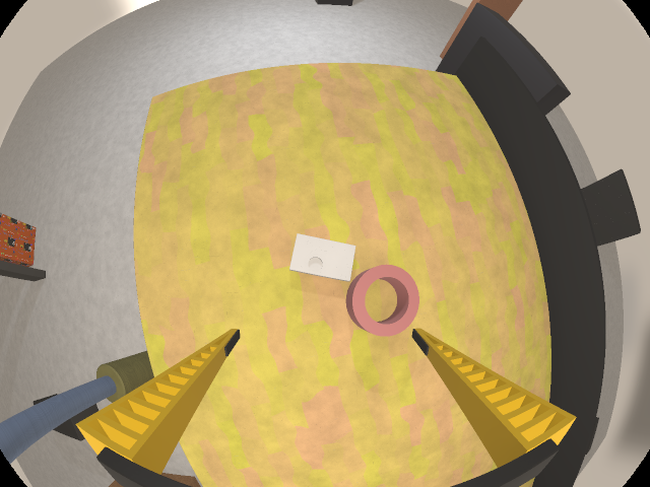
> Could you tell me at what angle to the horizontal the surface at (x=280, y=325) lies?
roughly 0°
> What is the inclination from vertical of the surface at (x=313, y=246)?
roughly 90°
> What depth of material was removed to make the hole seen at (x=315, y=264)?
roughly 0.4 cm
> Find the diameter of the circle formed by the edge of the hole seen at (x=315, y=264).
roughly 2.4 cm
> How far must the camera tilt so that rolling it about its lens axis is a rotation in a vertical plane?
roughly 76°
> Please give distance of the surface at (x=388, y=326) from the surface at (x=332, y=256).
roughly 14.8 cm
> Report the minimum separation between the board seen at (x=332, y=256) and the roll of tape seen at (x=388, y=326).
roughly 0.5 cm
